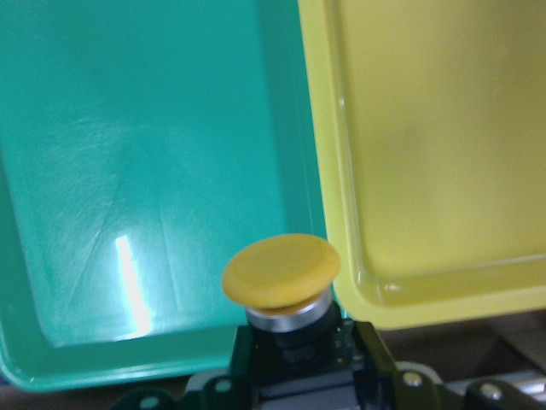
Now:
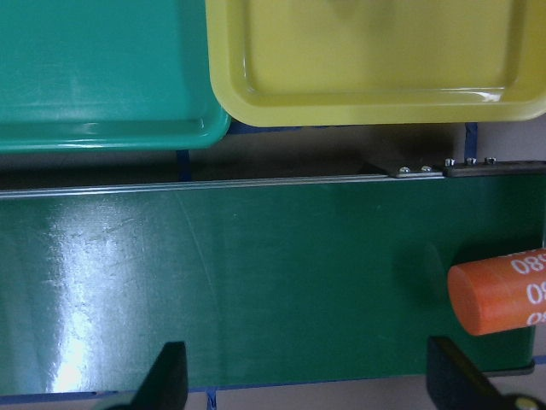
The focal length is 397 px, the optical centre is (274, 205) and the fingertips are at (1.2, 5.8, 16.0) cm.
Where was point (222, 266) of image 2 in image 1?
out of view
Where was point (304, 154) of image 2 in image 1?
[430, 334]
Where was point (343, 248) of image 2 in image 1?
out of view
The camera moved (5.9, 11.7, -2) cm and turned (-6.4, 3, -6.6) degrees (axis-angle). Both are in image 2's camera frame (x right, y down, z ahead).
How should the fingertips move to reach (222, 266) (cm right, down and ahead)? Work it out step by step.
In image 1: out of view, so can't triangulate
Estimated depth: about 27.3 cm
Right of the camera = (x - centre x) * depth / focal length = (222 - 274) * 27.3 / 397 = -3.6 cm
Down from the camera = (y - centre y) * depth / focal length = (266 - 205) * 27.3 / 397 = 4.2 cm
Offset = (right, down, depth) - fingertips = (-3.6, 4.2, 27.3) - (1.2, 5.8, 16.0) = (-4.8, -1.6, 11.3) cm
Between the fingers? no
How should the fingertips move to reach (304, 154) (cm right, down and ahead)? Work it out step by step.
In image 1: (430, 334)
Lens distortion: small
Corrected for the turn = (430, 334) rotated by (6.4, -3, 6.6) degrees = (390, 300)
Parallax in y = 300 - 154 = 146 px
Pixels from centre = 300 - 205 = 95 px
Depth = (focal length * move down - pixels from centre * move ahead) / parallax = (397 * 11.7 - 95 * (-2)) / 146 = (4644.9 - (-190)) / 146 = 4834.9 / 146 = 33.1 cm
Right of the camera = (x - centre x) * depth / focal length = (304 - 274) * 33.1 / 397 = 2.5 cm
Down from the camera = (y - centre y) * depth / focal length = (154 - 205) * 33.1 / 397 = -4.3 cm
Offset = (right, down, depth) - fingertips = (2.5, -4.3, 33.1) - (1.2, 5.8, 16.0) = (1.3, -10.1, 17.1) cm
Between the fingers? no
